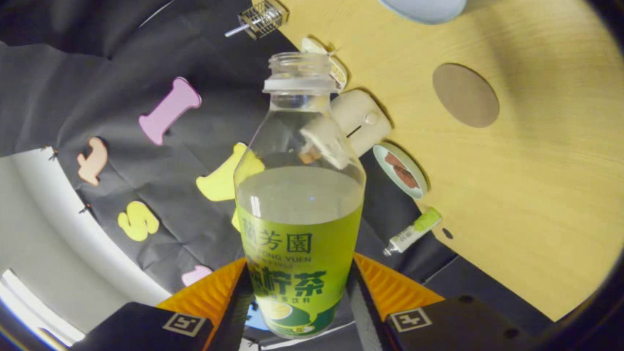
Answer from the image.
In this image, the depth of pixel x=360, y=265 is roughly 12 cm.
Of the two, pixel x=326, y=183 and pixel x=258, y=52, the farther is pixel x=258, y=52.
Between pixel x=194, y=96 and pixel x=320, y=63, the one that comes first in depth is pixel x=320, y=63.
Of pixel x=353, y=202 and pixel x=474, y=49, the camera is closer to pixel x=353, y=202.
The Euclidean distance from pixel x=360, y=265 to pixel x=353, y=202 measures 5 cm.
